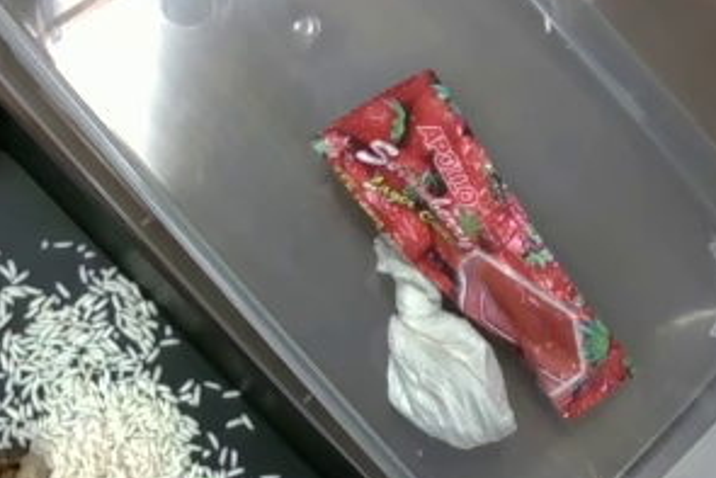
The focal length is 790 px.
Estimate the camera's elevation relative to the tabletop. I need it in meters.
about 0.286 m
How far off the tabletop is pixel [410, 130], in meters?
about 0.020 m
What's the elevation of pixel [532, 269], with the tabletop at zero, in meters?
about 0.023 m
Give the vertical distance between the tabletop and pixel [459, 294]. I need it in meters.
about 0.026 m
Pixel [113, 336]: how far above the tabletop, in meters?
about 0.000 m
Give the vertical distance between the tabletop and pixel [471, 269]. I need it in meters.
about 0.025 m
